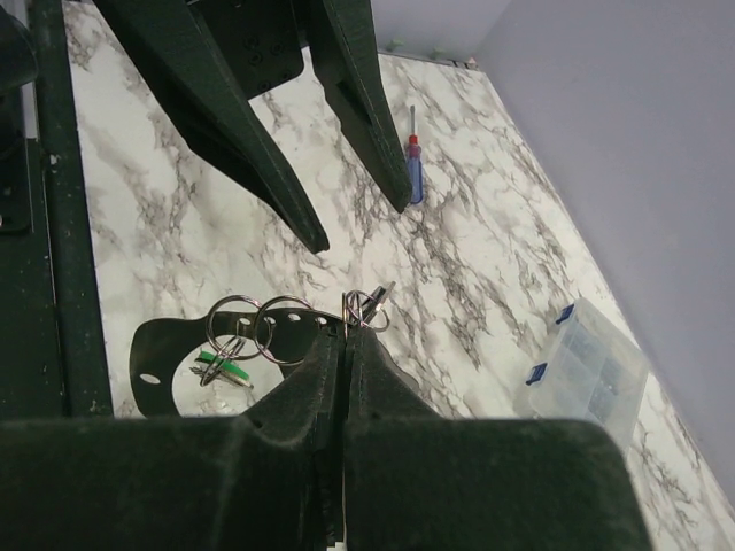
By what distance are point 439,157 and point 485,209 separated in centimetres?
10.6

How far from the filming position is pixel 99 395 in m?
0.364

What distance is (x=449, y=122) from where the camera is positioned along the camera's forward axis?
0.750 metres

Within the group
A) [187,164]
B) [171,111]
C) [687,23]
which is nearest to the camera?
[171,111]

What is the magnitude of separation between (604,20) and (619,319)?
1.534 feet

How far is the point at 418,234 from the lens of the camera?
596mm

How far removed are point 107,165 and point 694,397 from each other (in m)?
0.816

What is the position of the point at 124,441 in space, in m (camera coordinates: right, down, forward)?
(-0.018, 0.012, 0.032)

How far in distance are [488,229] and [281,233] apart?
316 mm

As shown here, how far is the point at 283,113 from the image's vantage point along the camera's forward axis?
59.6cm

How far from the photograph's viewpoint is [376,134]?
15.3 centimetres

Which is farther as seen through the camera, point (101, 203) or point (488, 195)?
point (488, 195)

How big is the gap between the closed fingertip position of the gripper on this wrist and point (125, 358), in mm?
312

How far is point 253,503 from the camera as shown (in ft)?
0.134

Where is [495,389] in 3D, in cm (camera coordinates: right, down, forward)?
(14.7, 13.1, 53.1)

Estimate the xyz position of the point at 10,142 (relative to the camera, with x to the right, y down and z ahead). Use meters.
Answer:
(-0.336, -0.127, 0.414)

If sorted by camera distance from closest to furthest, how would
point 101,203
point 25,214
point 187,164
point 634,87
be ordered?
point 25,214
point 101,203
point 187,164
point 634,87

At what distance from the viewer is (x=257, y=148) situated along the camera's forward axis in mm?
141

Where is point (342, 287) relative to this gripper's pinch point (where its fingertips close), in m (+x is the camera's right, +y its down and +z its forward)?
(-0.026, -0.010, 0.358)

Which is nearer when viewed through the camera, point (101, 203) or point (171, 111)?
point (171, 111)

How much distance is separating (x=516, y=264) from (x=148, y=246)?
47.9 centimetres

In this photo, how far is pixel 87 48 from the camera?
51.3cm

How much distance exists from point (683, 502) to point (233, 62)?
716mm

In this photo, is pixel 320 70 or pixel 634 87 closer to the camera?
pixel 320 70

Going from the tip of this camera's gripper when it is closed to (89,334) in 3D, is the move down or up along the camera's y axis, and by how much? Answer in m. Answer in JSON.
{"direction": "down", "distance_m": 0.028}

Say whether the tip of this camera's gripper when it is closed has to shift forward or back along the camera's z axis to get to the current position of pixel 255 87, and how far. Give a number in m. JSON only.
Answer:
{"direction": "forward", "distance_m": 0.040}

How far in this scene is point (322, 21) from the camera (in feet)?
0.474
